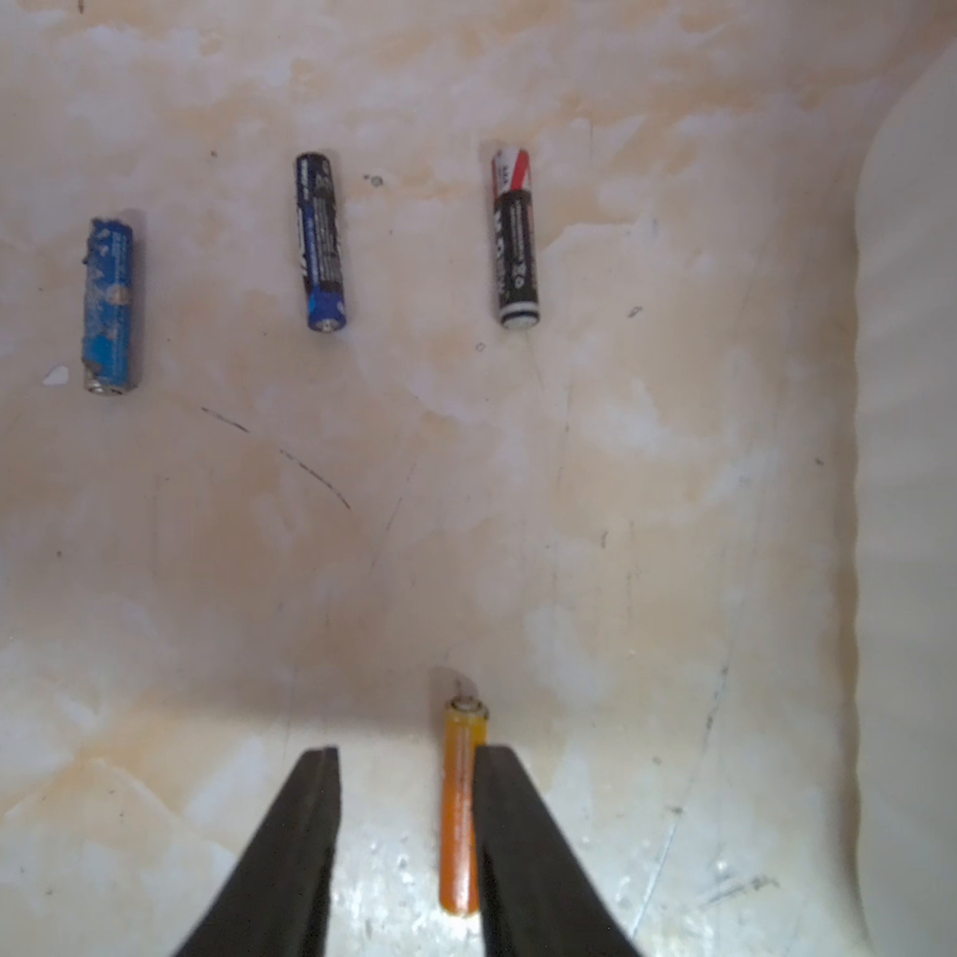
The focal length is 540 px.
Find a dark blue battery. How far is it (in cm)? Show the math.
Position in the image: (320, 241)
Edges: (312, 152), (328, 331)
Apparent size = √((328 - 312)² + (331 - 152)²) = 180 px
True size ≈ 4.5 cm
Depth = focal length × true size / apparent size = 540 × 4.5 / 180 = 13.5 cm
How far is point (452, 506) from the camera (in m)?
0.141
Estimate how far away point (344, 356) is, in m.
0.145
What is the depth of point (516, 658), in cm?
13.7
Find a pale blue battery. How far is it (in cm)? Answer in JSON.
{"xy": [108, 305], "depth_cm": 13.9}
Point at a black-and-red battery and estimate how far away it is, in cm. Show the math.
Position in the image: (515, 237)
Edges: (508, 148), (519, 326)
Apparent size = √((519 - 508)² + (326 - 148)²) = 178 px
True size ≈ 4.4 cm
Depth = focal length × true size / apparent size = 540 × 4.4 / 178 = 13.3 cm
